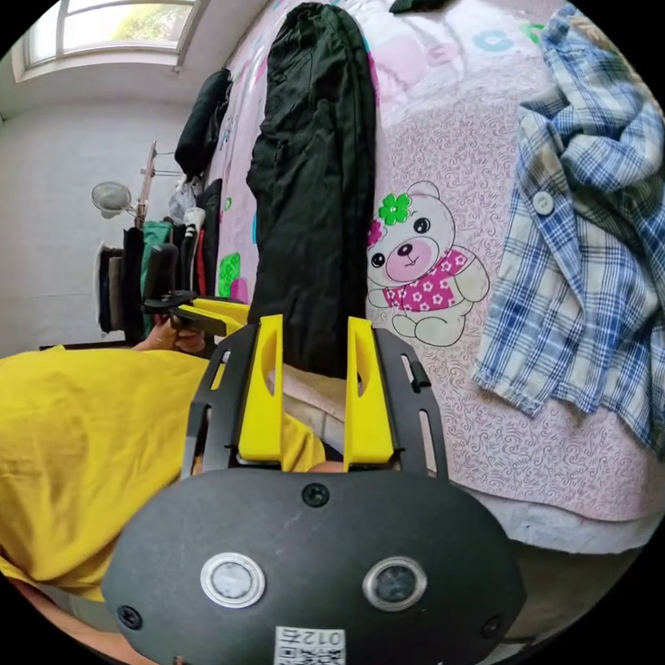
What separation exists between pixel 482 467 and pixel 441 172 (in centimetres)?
24.7

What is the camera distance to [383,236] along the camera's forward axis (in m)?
0.213

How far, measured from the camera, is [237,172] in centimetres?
51.3

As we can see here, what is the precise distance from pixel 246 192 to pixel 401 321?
19.80 inches

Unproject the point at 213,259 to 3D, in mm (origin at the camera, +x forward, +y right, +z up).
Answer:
(653, -389, 239)

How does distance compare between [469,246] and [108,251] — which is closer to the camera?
[469,246]

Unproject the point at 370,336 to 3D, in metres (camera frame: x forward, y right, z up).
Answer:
(0.104, 0.017, -0.002)

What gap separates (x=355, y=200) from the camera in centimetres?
21.3

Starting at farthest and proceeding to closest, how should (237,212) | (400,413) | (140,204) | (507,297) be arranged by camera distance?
1. (140,204)
2. (237,212)
3. (507,297)
4. (400,413)

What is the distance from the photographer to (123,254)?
0.523 meters

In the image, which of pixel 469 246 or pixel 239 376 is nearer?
pixel 239 376

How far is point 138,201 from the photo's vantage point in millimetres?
925

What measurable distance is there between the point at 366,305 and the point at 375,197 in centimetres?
11.7

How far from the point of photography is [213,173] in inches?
31.17

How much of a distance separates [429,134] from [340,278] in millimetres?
171

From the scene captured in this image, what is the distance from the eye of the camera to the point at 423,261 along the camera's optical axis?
184mm

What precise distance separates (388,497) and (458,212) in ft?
0.640

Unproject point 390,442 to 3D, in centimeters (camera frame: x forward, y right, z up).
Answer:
(6.6, 1.9, -3.4)

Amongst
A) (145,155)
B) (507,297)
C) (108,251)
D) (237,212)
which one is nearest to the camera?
(507,297)

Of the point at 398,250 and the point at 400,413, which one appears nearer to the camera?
the point at 400,413

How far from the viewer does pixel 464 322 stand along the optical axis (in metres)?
0.160

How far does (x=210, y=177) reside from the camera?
83.4 cm

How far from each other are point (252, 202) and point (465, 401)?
53.4 centimetres
